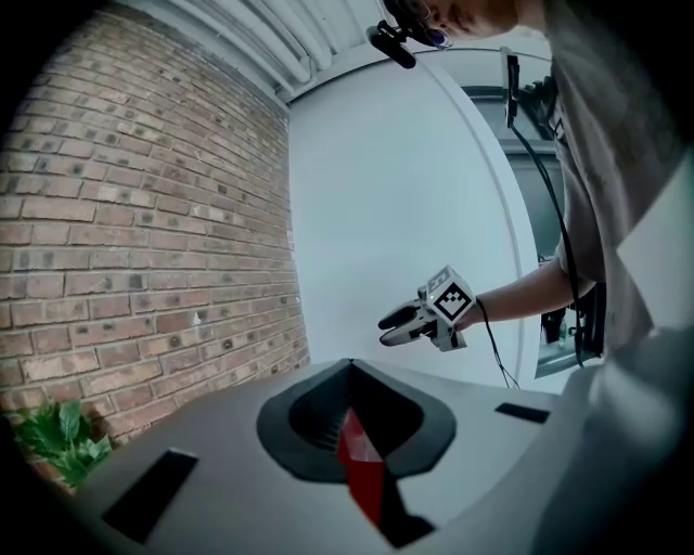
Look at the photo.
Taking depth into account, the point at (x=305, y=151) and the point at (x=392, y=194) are 65.4 centimetres apart.
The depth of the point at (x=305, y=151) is 86.7 centimetres.
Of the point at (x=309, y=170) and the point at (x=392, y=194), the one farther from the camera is the point at (x=309, y=170).
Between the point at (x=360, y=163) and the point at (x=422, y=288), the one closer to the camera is the point at (x=422, y=288).
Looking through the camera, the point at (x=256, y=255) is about 65.7 centimetres away.
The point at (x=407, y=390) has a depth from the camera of 6.5 centimetres.
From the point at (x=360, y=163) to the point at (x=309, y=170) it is 31.6 centimetres.
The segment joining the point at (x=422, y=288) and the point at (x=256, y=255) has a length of 65.1 centimetres.
